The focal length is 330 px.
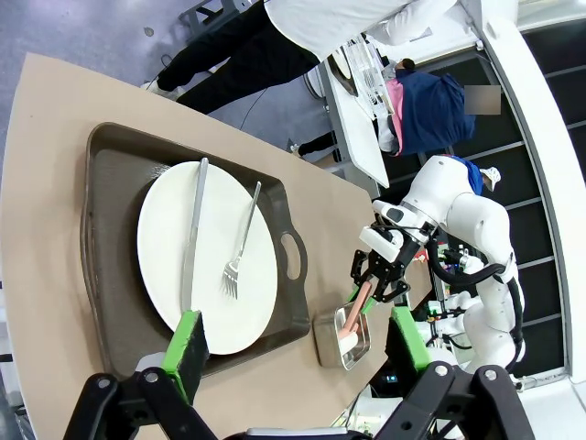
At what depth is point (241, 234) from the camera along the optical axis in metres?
0.491

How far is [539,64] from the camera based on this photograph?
10.724 ft

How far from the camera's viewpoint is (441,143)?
2.149 metres

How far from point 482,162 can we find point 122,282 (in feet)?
15.458

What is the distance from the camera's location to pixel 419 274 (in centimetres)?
243.8

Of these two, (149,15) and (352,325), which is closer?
(352,325)

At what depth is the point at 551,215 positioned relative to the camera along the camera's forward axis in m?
3.375

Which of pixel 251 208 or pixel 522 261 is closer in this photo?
pixel 251 208

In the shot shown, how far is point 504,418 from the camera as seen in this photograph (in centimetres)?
6.7

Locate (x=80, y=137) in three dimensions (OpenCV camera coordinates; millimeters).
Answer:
(-234, -96, 307)

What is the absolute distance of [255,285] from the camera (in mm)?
485

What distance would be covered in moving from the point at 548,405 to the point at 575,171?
9.378 ft

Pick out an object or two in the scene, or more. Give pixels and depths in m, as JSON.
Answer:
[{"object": "tray", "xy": [111, 276], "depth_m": 0.305}, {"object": "pan", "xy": [331, 340], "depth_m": 0.600}]

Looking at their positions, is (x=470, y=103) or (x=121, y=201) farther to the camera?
(x=470, y=103)

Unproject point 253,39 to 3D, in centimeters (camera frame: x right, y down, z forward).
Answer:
(-13.2, -62.3, 99.9)

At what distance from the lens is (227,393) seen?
398mm

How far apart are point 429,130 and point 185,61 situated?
163.4cm

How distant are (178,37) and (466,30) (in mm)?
3954
